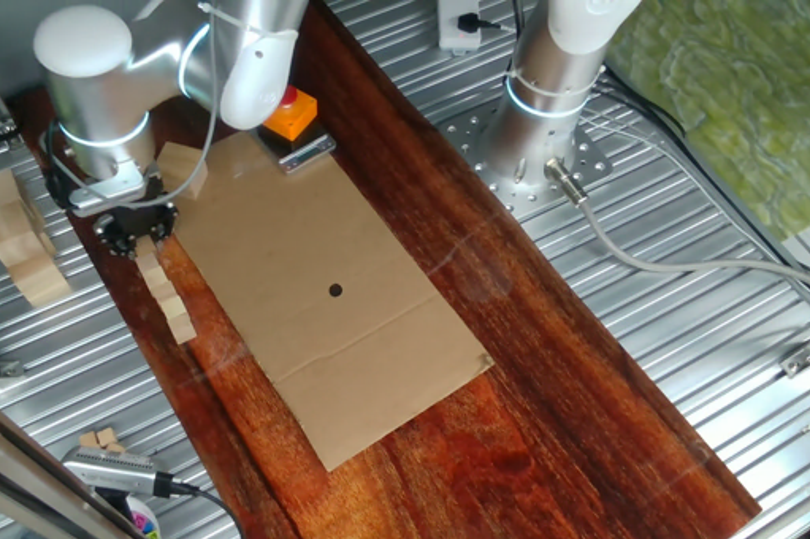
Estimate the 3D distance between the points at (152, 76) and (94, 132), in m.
0.092
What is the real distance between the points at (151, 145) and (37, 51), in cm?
19.0
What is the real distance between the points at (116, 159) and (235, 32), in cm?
21.4
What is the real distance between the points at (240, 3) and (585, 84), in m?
0.527
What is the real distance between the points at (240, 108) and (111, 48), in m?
0.141
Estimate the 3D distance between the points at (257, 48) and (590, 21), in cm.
43.3
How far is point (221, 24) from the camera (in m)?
0.769
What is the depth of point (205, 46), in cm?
78.5
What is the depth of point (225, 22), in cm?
76.5
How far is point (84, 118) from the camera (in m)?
0.787
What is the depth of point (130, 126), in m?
0.824
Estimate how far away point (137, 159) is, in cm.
87.5
